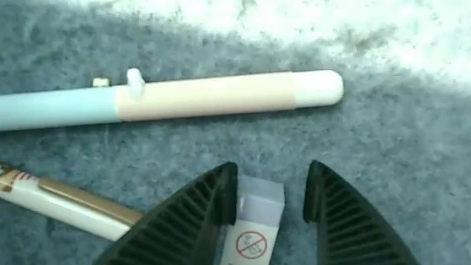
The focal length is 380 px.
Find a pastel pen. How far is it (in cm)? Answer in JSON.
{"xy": [138, 100], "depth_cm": 12.0}
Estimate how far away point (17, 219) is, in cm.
14.2
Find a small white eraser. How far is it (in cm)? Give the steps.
Position in the image: (250, 240)
Edges: (225, 239), (272, 250)
Span in pixels = sqrt((272 - 225)**2 + (250 - 239)**2) = 48 px
Actual span ~ 1.5 cm
Depth = focal length * actual span / span in pixels = 380 * 1.5 / 48 = 11.9 cm
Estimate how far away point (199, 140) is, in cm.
13.1
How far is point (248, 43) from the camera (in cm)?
12.5
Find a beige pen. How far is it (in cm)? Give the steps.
Position in the image: (95, 214)
Edges: (52, 217), (64, 184)
Span in pixels = sqrt((64 - 52)**2 + (217 - 184)**2) = 35 px
Actual span ~ 1.2 cm
Depth = focal length * actual span / span in pixels = 380 * 1.2 / 35 = 13.0 cm
